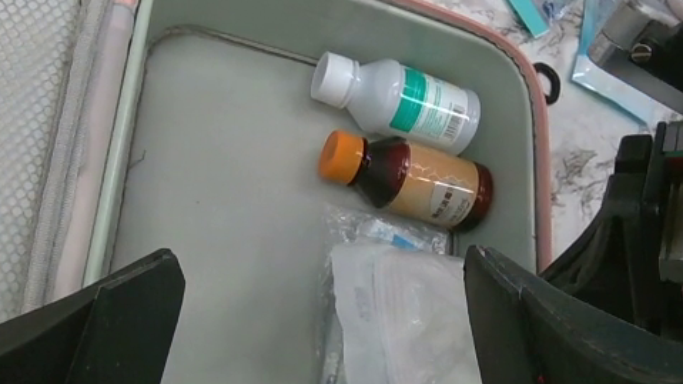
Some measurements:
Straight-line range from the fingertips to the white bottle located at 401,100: 19.1 centimetres.
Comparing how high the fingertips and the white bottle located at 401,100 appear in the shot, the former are lower.
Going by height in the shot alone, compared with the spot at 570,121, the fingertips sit lower.
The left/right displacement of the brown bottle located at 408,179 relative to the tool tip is 4.2 centimetres right.
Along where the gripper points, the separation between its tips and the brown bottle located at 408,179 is 12.4 centimetres.
